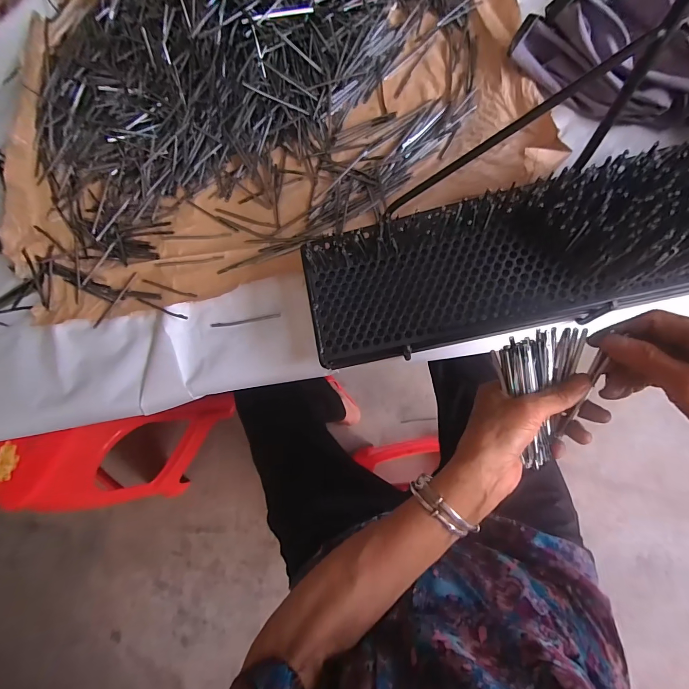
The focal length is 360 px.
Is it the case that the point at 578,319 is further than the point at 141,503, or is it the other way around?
the point at 141,503

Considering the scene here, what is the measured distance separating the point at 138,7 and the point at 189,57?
0.557ft

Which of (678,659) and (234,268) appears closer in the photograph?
(234,268)

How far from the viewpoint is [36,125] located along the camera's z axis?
0.603 metres

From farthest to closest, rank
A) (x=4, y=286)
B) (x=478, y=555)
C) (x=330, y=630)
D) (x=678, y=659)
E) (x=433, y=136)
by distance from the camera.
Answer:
(x=678, y=659) > (x=4, y=286) > (x=433, y=136) > (x=478, y=555) > (x=330, y=630)

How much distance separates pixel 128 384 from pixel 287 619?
38.9 cm

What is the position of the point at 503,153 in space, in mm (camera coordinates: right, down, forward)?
(203, -244, 465)

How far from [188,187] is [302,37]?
0.919ft

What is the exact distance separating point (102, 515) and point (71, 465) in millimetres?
466

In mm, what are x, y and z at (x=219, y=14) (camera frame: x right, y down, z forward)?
(-176, -465, 513)

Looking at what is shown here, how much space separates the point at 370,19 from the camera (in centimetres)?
54.3

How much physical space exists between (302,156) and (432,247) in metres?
0.274

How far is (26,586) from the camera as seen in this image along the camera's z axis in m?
1.147

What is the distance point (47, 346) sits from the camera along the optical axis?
0.561 m

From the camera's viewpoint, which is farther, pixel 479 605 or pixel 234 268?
pixel 234 268

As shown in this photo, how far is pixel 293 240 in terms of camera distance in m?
0.519

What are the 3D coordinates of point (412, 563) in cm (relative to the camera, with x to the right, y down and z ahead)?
(5.6, 18.2, 30.2)

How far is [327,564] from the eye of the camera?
1.052 feet

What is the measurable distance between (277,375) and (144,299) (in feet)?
0.763

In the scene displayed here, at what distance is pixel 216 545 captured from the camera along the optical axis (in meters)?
1.050

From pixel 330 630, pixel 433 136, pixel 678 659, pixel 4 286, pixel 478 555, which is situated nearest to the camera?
pixel 330 630

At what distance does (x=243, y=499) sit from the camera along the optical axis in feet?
3.468

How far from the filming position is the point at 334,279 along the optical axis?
415 millimetres
